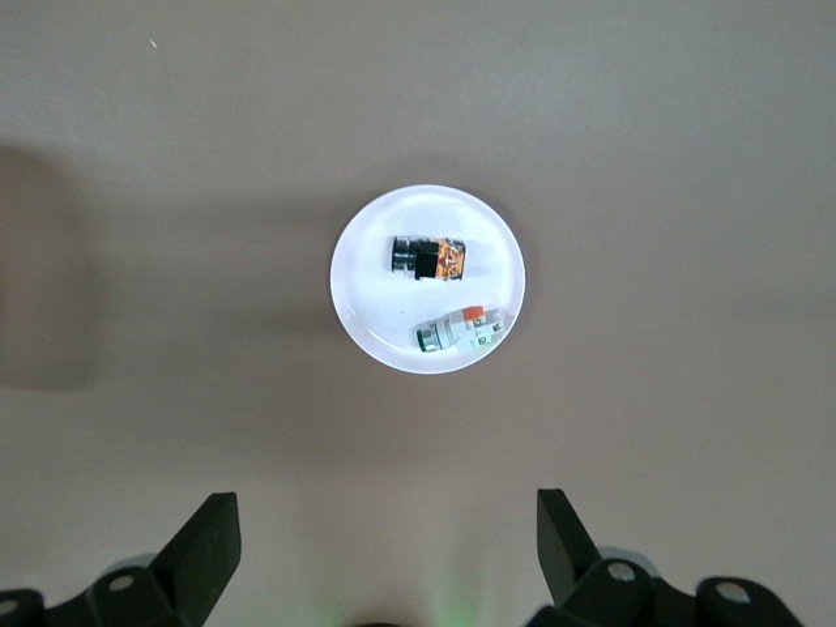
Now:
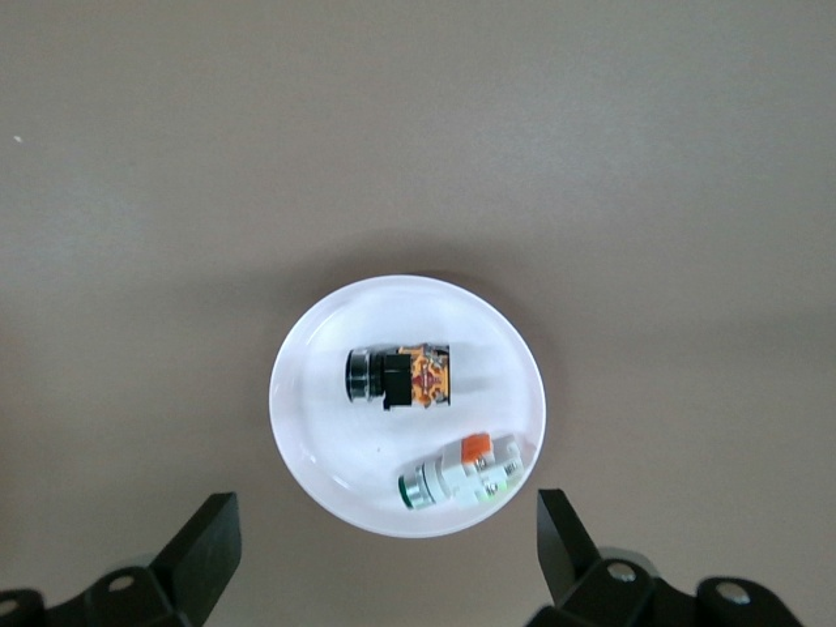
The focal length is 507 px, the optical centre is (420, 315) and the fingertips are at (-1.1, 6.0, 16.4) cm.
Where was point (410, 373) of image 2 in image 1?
[437, 255]
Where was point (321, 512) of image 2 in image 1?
[357, 351]
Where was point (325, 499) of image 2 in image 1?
[361, 343]
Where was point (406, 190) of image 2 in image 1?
[446, 124]
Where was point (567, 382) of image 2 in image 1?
[541, 276]
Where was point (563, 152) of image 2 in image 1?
[561, 114]
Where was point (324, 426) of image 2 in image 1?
[365, 291]
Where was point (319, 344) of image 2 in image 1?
[370, 231]
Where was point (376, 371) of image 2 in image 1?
[414, 252]
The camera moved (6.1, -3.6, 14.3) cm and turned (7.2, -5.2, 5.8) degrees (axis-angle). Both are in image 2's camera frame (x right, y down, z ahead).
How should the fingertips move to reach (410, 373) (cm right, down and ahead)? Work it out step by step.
In image 1: (437, 255)
Lens distortion: small
Corrected for the turn = (437, 255) rotated by (-7.2, 5.2, -5.8) degrees = (480, 315)
Parallax in x = 480 − 410 = 70 px
Pixels from centre = 480 − 420 = 60 px
Depth = (focal length × move right − pixels from centre × move ahead) ÷ parallax = (507 × 6.1 − 60 × 14.3) ÷ 70 = (3092.7 − 858) ÷ 70 = 2234.7 ÷ 70 = 31.9 cm
Right of the camera = (x − centre x) × depth ÷ focal length = (410 − 420) × 31.9 ÷ 507 = -0.6 cm
Down from the camera = (y − centre y) × depth ÷ focal length = (373 − 315) × 31.9 ÷ 507 = 3.6 cm
Offset = (right, down, depth) − fingertips = (-0.6, 3.6, 31.9) − (-1.1, 6.0, 16.4) = (0.5, -2.4, 15.5) cm
Between the fingers? no
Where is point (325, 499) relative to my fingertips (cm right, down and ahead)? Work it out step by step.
In image 1: (361, 343)
Lens distortion: small
Corrected for the turn = (361, 343) rotated by (-7.2, 5.2, -5.8) degrees = (413, 411)
Parallax in x = 413 − 325 = 88 px
Pixels from centre = 413 − 420 = -7 px
Depth = (focal length × move right − pixels from centre × move ahead) ÷ parallax = (507 × 6.1 − (-7) × 14.3) ÷ 88 = (3092.7 − (-100.1)) ÷ 88 = 3192.8 ÷ 88 = 36.3 cm
Right of the camera = (x − centre x) × depth ÷ focal length = (325 − 420) × 36.3 ÷ 507 = -6.8 cm
Down from the camera = (y − centre y) × depth ÷ focal length = (499 − 315) × 36.3 ÷ 507 = 13.2 cm
Offset = (right, down, depth) − fingertips = (-6.8, 13.2, 36.3) − (-1.1, 6.0, 16.4) = (-5.7, 7.2, 19.9) cm
Between the fingers? no
